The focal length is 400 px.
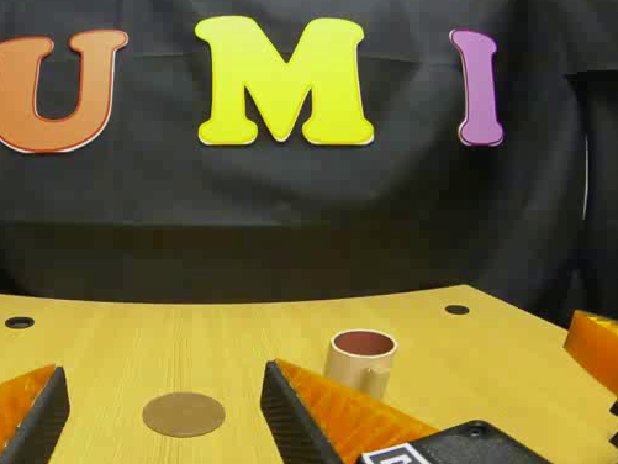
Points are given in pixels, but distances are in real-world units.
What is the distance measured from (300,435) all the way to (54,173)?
660 millimetres

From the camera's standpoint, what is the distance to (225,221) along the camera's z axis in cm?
68.2

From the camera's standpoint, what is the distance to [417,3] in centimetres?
76.8

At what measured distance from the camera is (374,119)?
2.486 ft

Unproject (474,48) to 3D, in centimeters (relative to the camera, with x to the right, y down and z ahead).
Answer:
(42.7, -44.6, 77.4)

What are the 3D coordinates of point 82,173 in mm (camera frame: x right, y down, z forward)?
(-384, -115, 587)

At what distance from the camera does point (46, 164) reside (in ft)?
1.84

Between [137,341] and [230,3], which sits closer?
[137,341]

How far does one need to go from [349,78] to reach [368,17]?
0.18 m

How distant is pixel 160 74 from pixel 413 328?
673mm

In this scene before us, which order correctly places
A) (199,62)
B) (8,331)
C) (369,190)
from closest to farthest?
(8,331) < (199,62) < (369,190)

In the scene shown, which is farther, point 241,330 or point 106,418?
point 241,330

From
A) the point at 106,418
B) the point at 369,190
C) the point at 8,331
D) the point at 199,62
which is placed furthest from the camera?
the point at 369,190

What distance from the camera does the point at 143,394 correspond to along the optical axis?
38.5cm

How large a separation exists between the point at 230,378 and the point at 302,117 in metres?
0.52

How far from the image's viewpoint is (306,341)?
1.915ft

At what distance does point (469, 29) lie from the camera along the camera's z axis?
2.598 ft

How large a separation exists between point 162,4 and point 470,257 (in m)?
0.89

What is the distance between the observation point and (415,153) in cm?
77.8

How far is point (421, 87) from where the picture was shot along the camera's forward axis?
0.77 metres

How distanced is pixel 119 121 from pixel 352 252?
0.52 metres

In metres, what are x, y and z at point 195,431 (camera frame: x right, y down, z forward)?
(-0.093, 0.226, 0.336)

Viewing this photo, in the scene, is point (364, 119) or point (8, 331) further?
point (364, 119)
